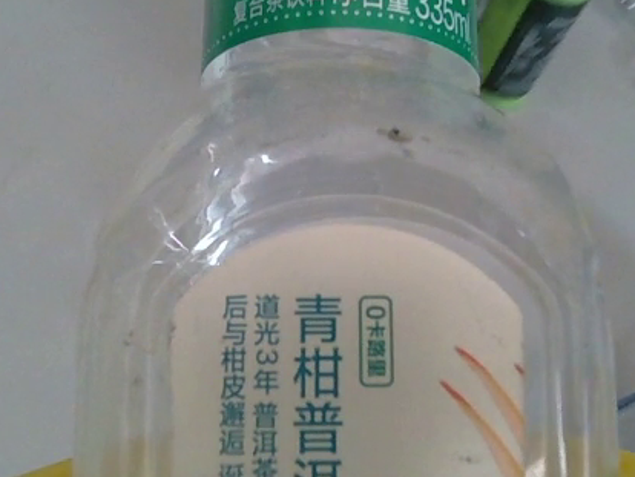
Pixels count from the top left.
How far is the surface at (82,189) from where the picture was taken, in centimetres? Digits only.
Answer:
29
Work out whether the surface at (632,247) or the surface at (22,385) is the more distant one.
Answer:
surface at (632,247)
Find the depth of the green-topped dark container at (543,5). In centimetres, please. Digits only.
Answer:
32
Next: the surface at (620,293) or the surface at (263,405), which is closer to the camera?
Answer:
surface at (263,405)
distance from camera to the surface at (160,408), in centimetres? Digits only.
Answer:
5
